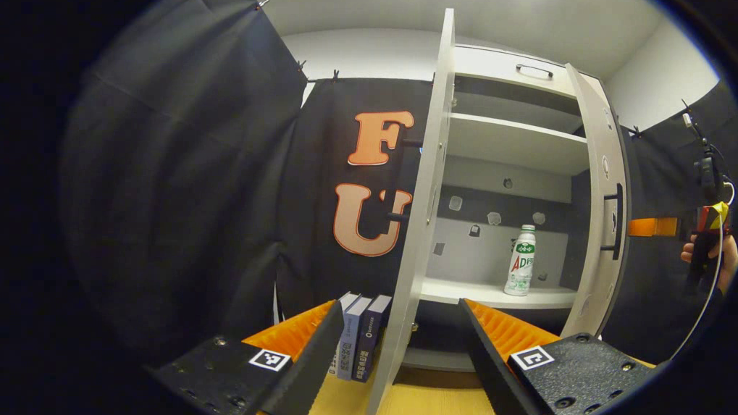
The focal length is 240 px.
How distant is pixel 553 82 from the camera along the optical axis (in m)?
0.384

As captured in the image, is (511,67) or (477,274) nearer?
(511,67)

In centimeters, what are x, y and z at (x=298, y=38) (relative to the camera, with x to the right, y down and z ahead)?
(-85.9, -201.5, 175.7)

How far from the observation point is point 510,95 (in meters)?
0.508

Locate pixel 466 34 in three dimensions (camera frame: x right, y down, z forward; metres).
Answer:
(0.819, -1.816, 1.414)

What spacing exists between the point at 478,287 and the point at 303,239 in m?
0.755

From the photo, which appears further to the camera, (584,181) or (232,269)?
(232,269)

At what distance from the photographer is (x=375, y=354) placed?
1.634 feet

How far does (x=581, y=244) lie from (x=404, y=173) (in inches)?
29.28

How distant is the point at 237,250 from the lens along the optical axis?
0.752 metres

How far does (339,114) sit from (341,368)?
116.7 centimetres

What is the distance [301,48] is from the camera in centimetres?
171.0

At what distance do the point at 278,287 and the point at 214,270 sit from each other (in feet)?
1.272

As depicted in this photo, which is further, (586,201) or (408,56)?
(408,56)

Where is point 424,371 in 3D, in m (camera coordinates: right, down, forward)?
(0.115, 0.469, 0.427)

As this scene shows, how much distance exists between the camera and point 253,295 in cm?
81.1

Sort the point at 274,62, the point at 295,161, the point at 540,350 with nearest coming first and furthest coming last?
the point at 540,350 < the point at 274,62 < the point at 295,161

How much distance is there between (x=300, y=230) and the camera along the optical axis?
1.012 m

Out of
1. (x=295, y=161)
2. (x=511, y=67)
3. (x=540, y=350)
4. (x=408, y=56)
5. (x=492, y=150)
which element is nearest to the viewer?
(x=540, y=350)

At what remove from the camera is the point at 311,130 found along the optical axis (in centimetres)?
105.6

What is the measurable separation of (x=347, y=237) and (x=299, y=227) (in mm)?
232

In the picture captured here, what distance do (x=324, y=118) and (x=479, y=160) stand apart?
778 millimetres

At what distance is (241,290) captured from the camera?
30.04 inches
